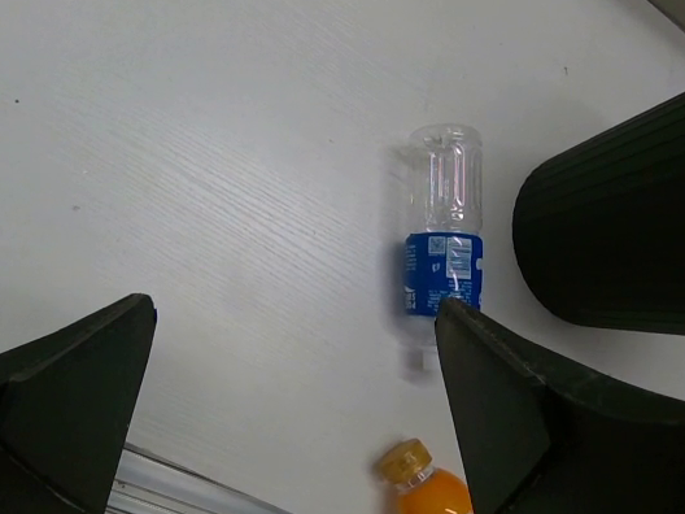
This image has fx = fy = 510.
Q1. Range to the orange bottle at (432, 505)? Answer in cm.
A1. Approx. 39.1 cm

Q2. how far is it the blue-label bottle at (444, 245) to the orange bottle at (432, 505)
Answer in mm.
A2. Approx. 199 mm

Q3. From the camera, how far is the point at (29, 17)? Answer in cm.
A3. Approx. 36.5 cm

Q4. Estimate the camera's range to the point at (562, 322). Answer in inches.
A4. Approx. 20.8 in

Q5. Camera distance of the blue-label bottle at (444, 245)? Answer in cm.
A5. Approx. 41.4 cm

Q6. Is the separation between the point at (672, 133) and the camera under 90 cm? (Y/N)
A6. Y

